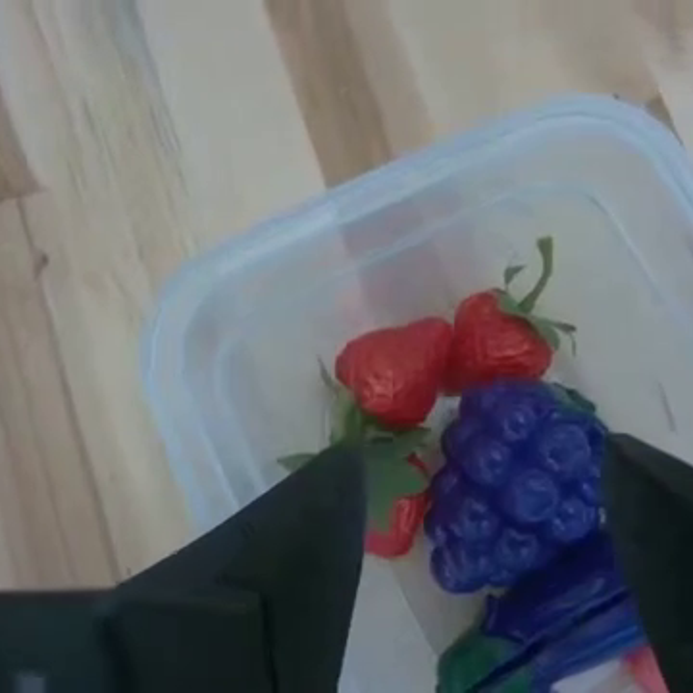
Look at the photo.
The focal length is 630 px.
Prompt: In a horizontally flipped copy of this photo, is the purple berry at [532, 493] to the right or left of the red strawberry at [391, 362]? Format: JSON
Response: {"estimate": "left"}

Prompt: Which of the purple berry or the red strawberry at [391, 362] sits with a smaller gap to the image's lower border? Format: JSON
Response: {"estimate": "the purple berry"}

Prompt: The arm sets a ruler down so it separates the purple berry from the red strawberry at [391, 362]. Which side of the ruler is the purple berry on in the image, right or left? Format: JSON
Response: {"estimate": "right"}

